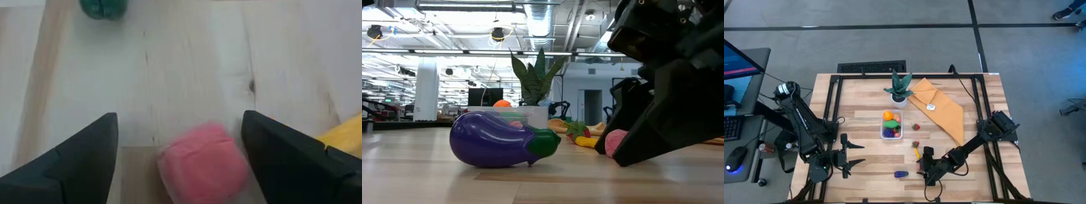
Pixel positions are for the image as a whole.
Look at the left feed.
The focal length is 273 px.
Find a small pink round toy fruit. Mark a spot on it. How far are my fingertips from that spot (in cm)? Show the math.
Where the fingertips would meet: pixel (182, 121), depth ≈ 10.9 cm
Small pink round toy fruit: pixel (203, 166), depth ≈ 8.3 cm
Forward = object depth − fingertip depth = 8.3 − 10.9 = -2.6 cm
Right of the fingertips ≈ 0.4 cm
Down from the fingertips ≈ 0.9 cm
Straight-line distance = √(forward² + right² + down²) = √((-2.6)² + 0.4² + 0.9²) = 2.8 cm
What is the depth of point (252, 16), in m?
0.136
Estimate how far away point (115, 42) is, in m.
0.131
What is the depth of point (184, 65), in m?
0.125
